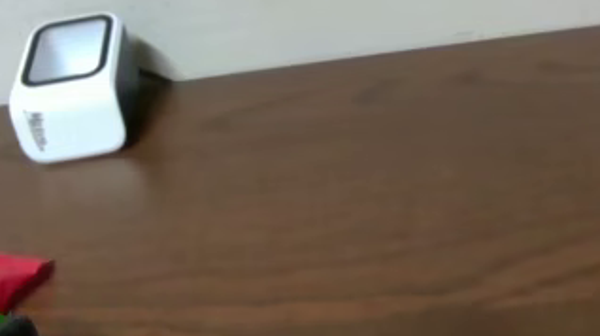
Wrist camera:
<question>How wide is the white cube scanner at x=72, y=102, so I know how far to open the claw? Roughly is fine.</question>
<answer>102 millimeters</answer>
